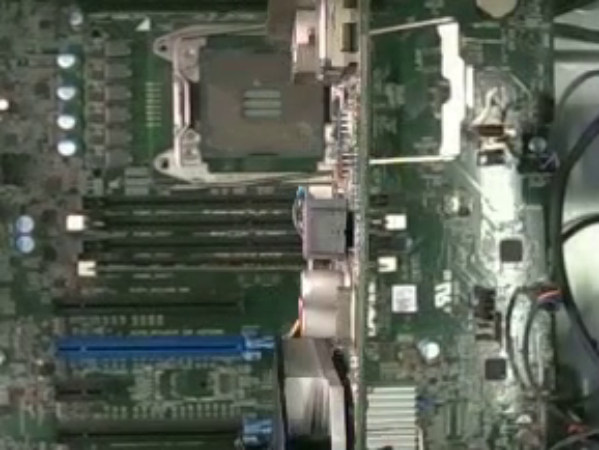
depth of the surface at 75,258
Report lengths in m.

0.388 m

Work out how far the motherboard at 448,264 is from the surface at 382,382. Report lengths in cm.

6.6 cm

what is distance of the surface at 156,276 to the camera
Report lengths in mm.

391 mm

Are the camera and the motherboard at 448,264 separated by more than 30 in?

no

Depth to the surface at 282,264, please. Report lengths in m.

0.393 m

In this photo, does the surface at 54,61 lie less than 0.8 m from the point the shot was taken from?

yes

